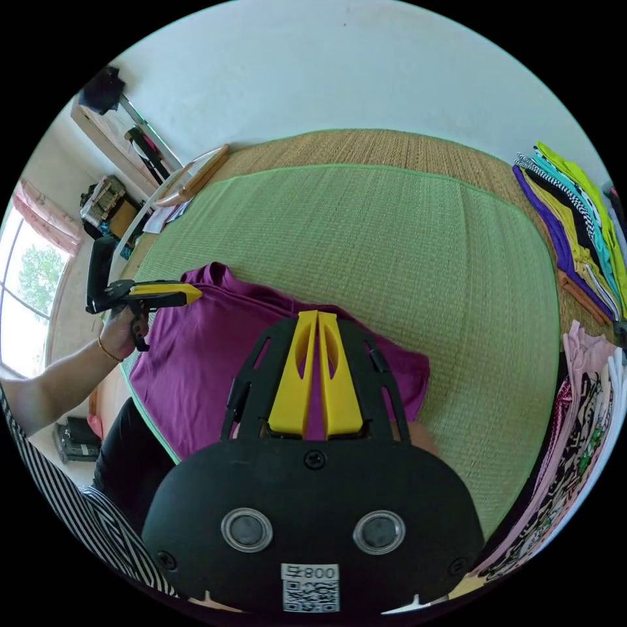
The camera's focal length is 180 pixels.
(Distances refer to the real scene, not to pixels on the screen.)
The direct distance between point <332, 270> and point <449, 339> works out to 0.247 meters.
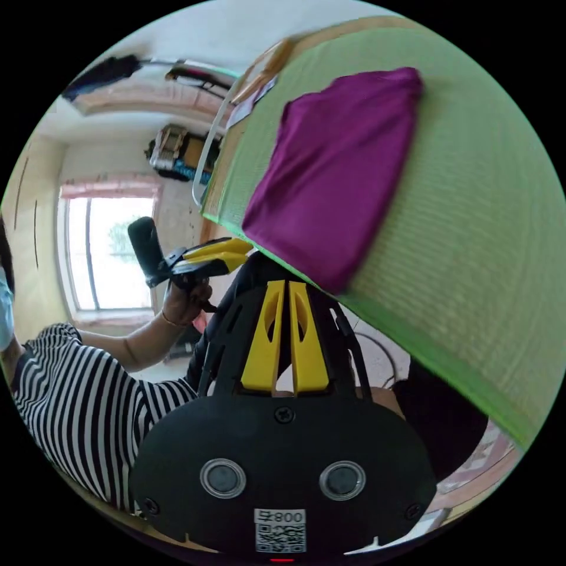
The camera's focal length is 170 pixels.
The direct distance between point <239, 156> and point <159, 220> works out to 3.417 meters.
